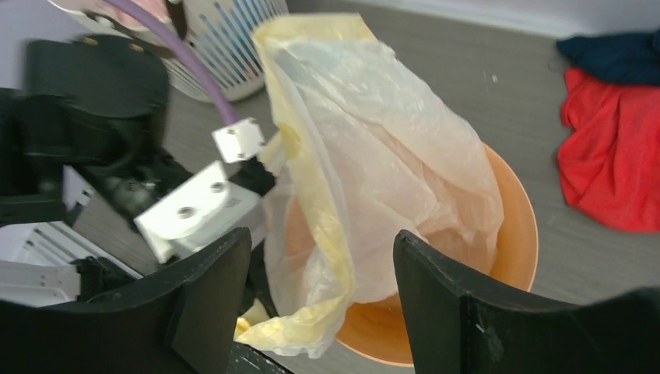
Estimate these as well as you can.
Input: Looking at this photo, what's the depth of the surface at (549, 255)?
Output: 497mm
Input: The surface at (366, 55) nearer to the lens than the surface at (92, 138)?
Output: no
Input: what depth is the surface at (472, 179) at
Output: 326mm
Input: I want to know how far the surface at (165, 87) is from the camera.
Output: 183mm
Input: How much distance lies between the surface at (468, 232) and the surface at (165, 87), point to point?
Output: 350mm
Input: Which is nearer to the camera, would you say: the surface at (468, 232) or the surface at (633, 268)?
Output: the surface at (468, 232)
Input: how far between the surface at (472, 179) and the surface at (633, 268)
Output: 342mm
